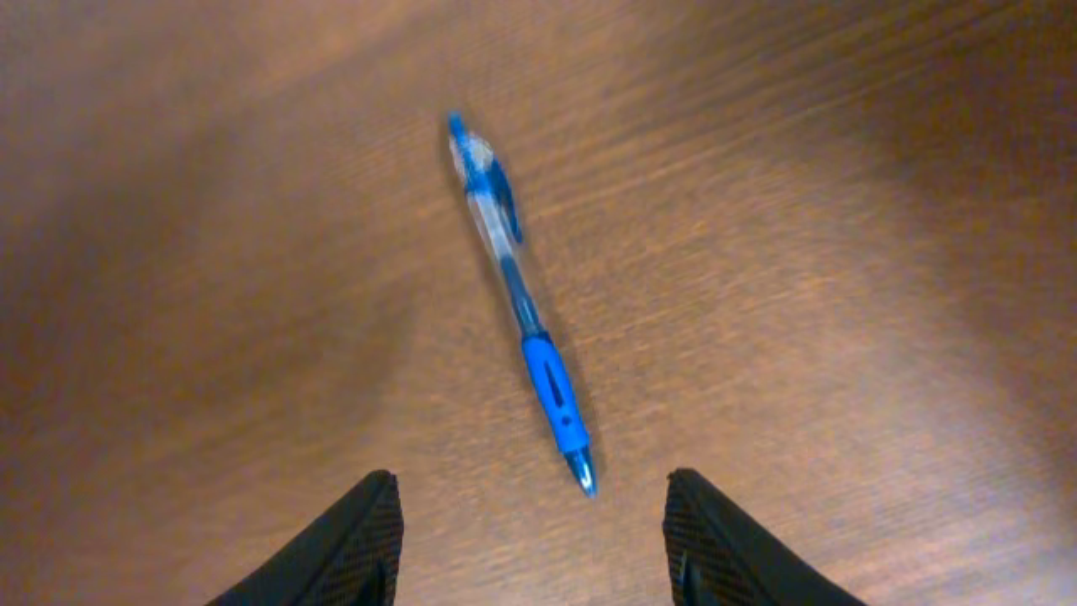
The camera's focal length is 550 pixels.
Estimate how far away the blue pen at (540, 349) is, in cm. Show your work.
Physical size ≈ 13.6 cm
Endpoints: (468, 134), (589, 495)
Size in pixels = sqrt((589 - 468)^2 + (495 - 134)^2) = 381 px
Depth = focal length * physical size / size in pixels = 550 * 13.6 / 381 = 19.6 cm
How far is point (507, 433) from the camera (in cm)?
20.1
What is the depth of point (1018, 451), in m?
0.163
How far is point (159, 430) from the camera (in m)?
0.238
